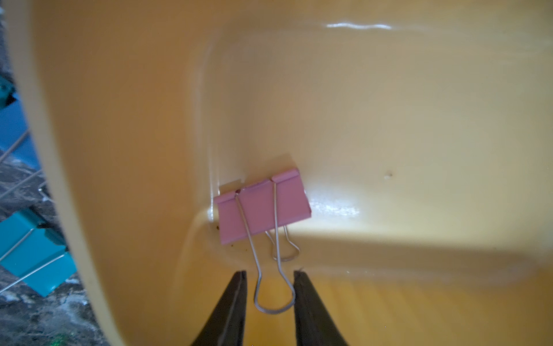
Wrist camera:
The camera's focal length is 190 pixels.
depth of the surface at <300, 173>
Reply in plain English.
Along the camera's viewing axis, the surface at <300, 173> is 110 mm out.
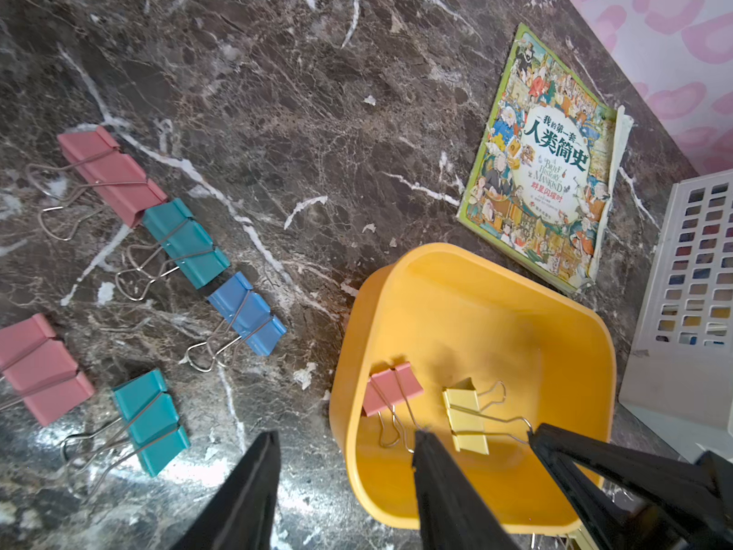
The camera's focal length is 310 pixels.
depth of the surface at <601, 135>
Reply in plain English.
Along the camera's viewing axis, the surface at <601, 135> is 388 mm out.
